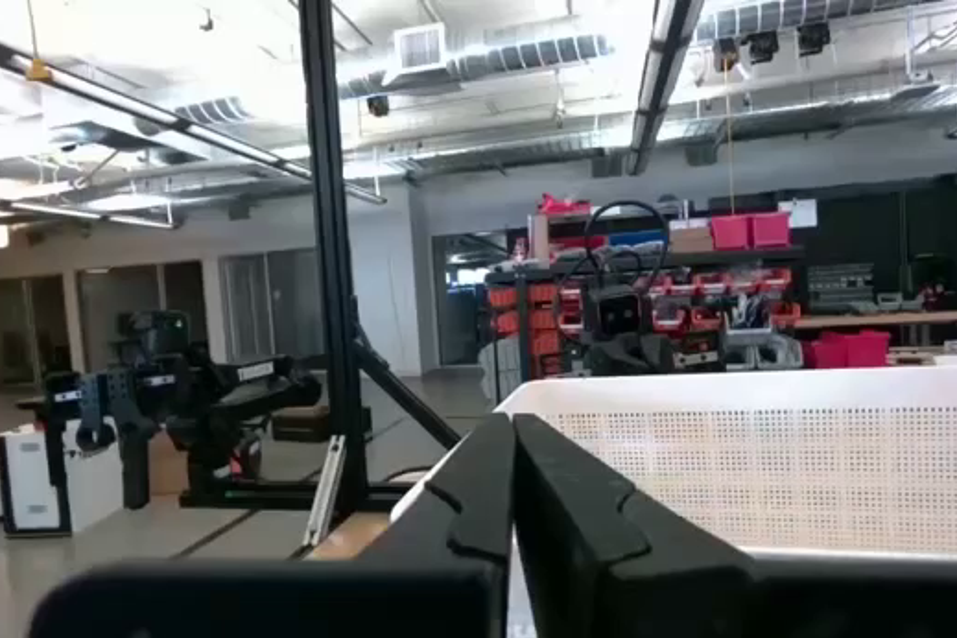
Relative to where the gripper currently aims, the basket at pixel (849,460) lies 25.0 centimetres right and 15.6 centimetres down.
Along where the gripper points, the separation between its tips and the basket at pixel (849,460) is 23.7 centimetres.
